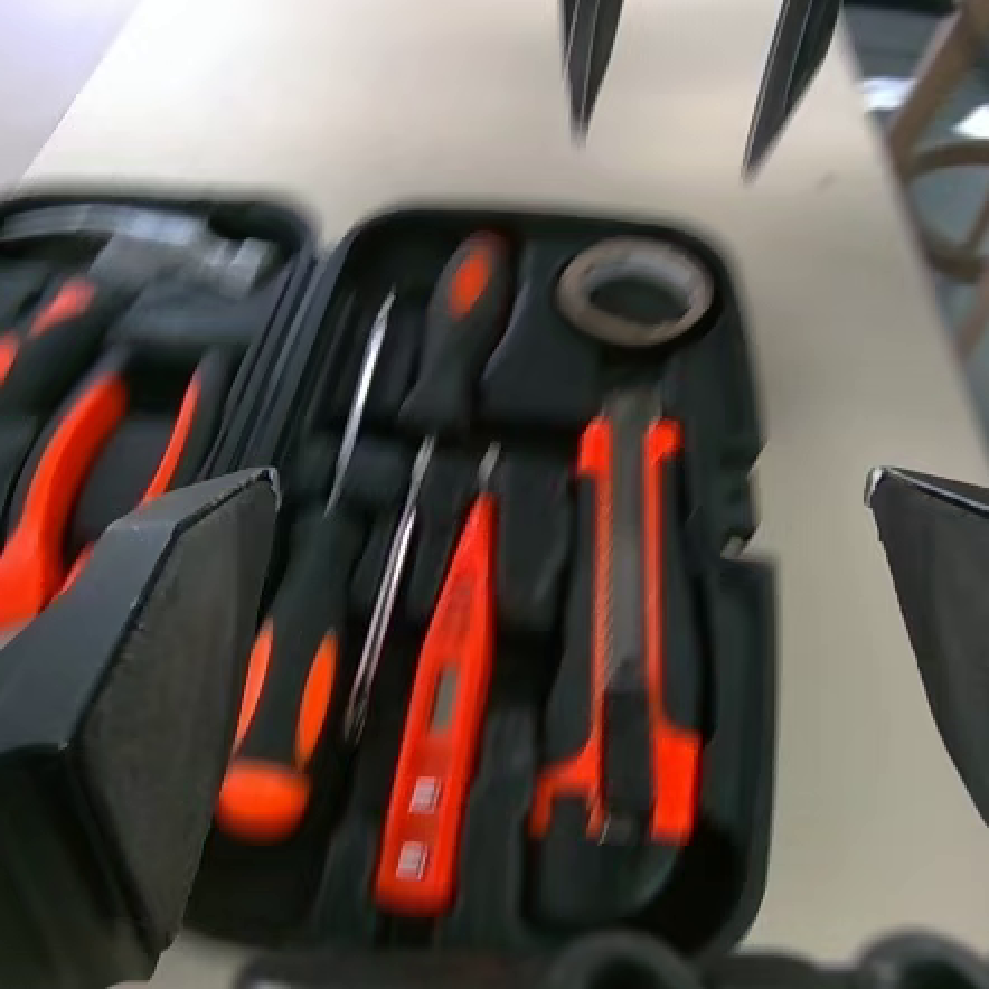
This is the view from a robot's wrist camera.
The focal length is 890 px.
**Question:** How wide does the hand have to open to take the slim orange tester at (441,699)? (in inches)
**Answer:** The slim orange tester at (441,699): about 0.7 inches.

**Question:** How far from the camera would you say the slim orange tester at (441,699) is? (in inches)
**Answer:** That's 8.1 inches.

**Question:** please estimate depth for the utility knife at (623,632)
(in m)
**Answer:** The camera is 0.216 metres from the utility knife at (623,632).

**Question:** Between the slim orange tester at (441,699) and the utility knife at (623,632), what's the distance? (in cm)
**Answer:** Looks like 4.7 centimetres.

